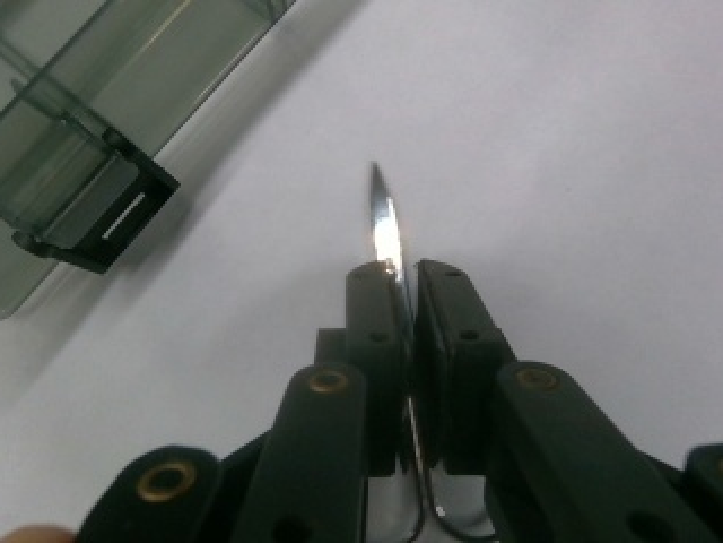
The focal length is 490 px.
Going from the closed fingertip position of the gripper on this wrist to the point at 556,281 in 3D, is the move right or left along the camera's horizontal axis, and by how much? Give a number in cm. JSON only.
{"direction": "right", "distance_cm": 3.8}

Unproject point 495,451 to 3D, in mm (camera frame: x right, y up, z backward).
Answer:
(20, -26, -72)

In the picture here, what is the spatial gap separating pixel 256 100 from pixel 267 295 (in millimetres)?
48

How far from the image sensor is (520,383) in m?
0.069

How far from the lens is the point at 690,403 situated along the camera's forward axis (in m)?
0.115

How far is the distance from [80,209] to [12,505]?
7.4cm

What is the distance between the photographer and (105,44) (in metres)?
0.079

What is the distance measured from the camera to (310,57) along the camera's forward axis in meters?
0.122

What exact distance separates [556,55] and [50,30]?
12.7 cm

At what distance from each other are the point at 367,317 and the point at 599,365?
0.216ft

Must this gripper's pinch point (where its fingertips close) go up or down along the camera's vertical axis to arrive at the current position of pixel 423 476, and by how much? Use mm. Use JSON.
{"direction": "down", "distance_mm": 32}

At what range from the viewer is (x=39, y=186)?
83 mm

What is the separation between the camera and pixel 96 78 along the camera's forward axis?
0.270ft

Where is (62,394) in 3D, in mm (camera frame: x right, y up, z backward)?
(-70, -29, -113)

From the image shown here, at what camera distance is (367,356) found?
75 mm

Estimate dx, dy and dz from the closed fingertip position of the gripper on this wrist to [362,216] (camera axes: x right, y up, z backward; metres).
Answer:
(-0.008, 0.021, -0.004)

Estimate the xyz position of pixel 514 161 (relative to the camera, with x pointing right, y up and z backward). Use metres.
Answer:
(0.037, 0.027, -0.120)

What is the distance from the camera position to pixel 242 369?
0.374 ft

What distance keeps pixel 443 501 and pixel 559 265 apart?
0.195ft

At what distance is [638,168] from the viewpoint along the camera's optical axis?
4.74 inches

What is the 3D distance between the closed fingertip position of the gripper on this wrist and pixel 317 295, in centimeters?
1.9

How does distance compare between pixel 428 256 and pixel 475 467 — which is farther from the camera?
pixel 428 256

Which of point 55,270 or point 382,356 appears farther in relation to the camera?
point 55,270

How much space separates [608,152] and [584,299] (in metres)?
0.037
